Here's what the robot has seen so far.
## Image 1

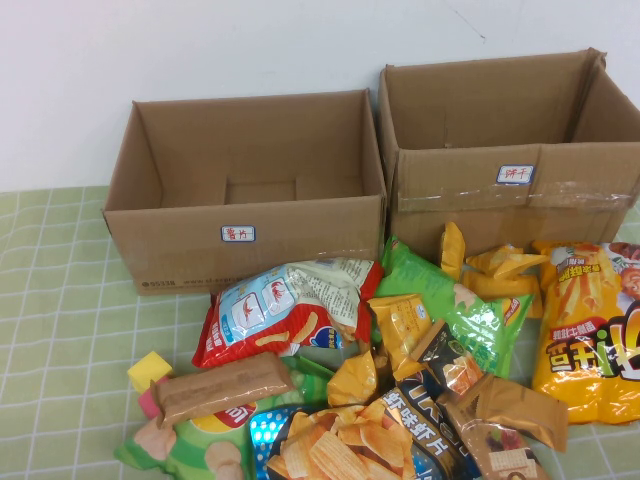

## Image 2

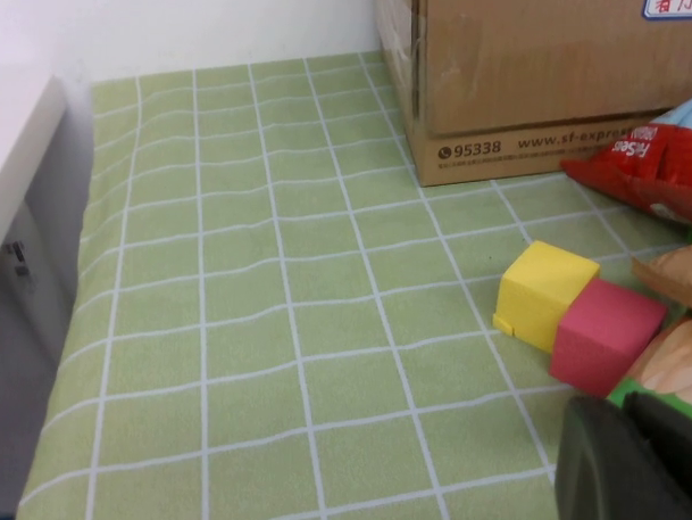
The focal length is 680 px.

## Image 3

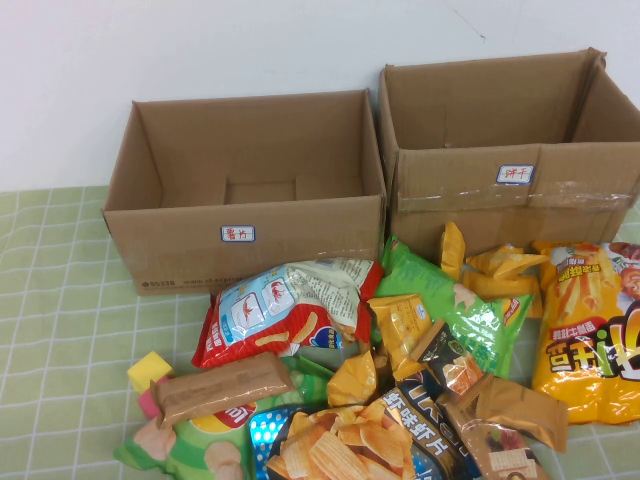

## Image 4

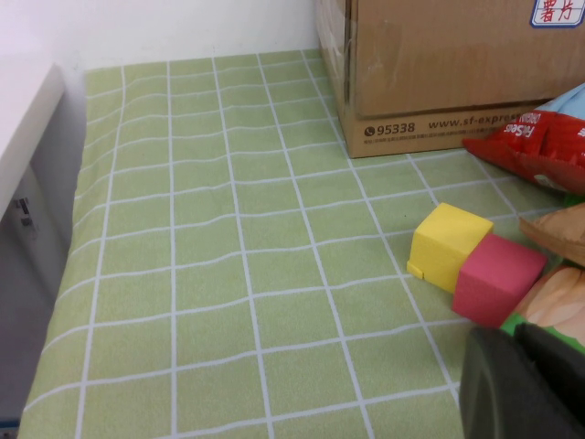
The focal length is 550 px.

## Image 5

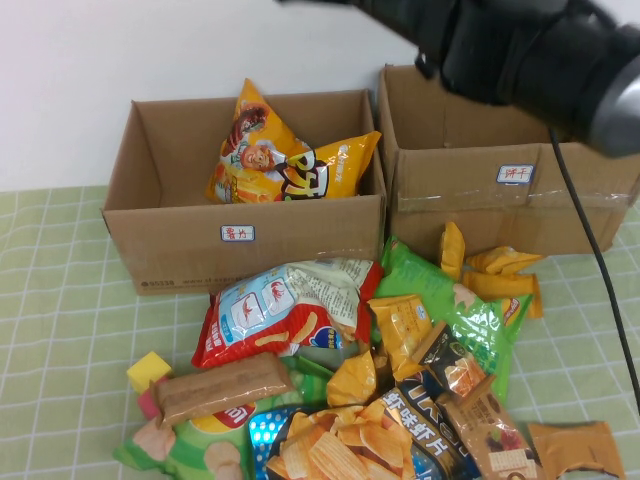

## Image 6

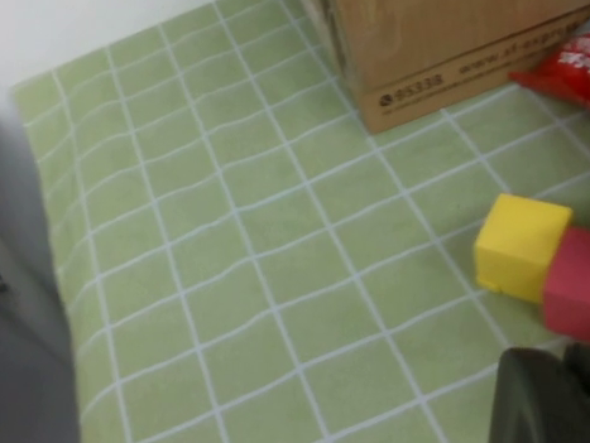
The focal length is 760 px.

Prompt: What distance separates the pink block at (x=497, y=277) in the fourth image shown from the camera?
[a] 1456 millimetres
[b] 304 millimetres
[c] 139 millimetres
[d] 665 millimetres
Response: b

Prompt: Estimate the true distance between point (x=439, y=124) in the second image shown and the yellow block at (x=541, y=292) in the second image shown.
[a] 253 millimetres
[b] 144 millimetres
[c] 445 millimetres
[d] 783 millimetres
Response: b

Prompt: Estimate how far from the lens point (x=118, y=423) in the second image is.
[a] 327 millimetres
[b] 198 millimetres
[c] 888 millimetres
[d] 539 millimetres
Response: a

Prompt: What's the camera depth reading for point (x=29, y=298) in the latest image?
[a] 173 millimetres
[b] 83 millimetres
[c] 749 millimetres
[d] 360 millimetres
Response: c

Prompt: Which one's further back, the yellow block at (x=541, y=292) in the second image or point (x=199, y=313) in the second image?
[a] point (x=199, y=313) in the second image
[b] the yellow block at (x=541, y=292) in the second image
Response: a

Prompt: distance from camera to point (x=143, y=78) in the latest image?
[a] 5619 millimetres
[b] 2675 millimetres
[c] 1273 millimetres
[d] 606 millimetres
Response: d

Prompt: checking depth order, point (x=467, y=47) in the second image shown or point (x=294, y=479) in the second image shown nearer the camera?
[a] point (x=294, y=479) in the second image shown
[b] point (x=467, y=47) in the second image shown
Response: a

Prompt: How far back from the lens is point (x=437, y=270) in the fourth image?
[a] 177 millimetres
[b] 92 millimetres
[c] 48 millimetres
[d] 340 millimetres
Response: d

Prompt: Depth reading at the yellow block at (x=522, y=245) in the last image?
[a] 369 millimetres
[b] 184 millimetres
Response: a

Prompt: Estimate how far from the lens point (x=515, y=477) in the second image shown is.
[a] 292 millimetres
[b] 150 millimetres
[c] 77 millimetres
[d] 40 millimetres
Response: a

